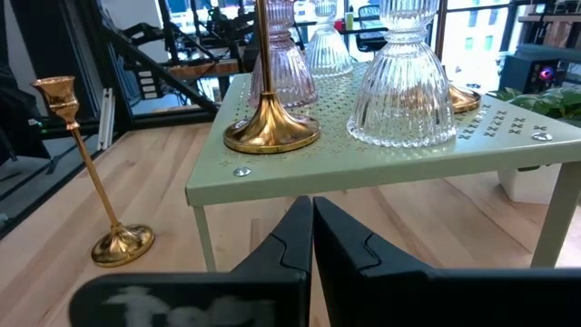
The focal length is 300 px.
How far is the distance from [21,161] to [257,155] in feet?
2.303

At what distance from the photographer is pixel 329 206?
3.78 inches

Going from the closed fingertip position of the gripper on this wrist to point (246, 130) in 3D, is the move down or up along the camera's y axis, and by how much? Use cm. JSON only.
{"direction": "up", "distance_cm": 4.0}

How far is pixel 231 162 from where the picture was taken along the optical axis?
0.172 m

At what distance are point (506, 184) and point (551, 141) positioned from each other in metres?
0.240

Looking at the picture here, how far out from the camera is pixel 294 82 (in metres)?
0.261

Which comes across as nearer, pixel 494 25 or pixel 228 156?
pixel 228 156

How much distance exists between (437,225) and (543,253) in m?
0.135

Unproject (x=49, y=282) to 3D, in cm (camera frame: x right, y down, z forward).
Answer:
(-25.2, 12.3, 30.6)

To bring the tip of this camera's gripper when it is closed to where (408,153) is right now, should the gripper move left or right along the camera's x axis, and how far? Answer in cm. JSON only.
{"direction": "right", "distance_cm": 5.6}

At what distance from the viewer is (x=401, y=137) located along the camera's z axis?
6.65 inches

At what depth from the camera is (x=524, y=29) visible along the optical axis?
3.157 m

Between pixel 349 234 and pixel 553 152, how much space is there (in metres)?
0.156

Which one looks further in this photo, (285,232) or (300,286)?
(285,232)

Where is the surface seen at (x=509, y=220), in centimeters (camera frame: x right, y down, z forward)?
(24.8, 6.3, 33.0)

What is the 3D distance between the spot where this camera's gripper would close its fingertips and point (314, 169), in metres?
0.051

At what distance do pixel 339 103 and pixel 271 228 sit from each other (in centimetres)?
17.3

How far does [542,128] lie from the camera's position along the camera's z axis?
0.178m

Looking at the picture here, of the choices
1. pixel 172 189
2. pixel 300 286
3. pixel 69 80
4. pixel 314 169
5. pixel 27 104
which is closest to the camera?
pixel 300 286

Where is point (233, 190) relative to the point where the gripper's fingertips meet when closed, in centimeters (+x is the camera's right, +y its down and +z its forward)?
(-4.0, -0.5, 4.3)

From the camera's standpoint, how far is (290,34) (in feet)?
0.872

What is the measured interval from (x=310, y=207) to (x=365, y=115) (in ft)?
0.347

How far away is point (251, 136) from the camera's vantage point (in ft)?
0.598

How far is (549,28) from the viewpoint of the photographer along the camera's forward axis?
2936 millimetres

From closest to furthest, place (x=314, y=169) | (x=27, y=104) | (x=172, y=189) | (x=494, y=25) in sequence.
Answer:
(x=314, y=169)
(x=172, y=189)
(x=27, y=104)
(x=494, y=25)

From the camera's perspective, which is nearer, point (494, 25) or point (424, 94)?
point (424, 94)

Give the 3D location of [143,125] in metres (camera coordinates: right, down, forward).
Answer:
(-0.360, -0.096, 0.725)
